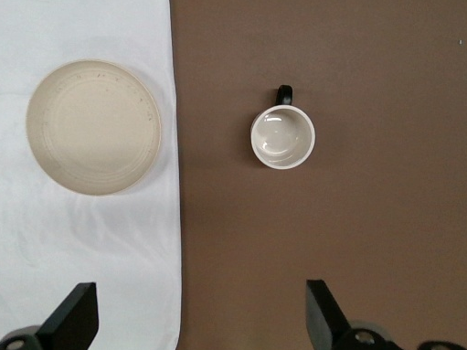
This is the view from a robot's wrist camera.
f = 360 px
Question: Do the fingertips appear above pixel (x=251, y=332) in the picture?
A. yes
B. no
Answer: A. yes

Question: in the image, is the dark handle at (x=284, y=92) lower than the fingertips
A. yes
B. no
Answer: B. no

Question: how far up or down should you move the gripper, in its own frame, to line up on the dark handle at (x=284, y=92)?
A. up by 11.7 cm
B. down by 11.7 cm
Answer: A. up by 11.7 cm

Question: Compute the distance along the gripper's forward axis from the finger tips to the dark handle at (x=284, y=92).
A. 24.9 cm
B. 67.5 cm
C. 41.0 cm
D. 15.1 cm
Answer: C. 41.0 cm

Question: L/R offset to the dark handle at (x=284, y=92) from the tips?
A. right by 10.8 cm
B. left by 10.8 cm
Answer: A. right by 10.8 cm

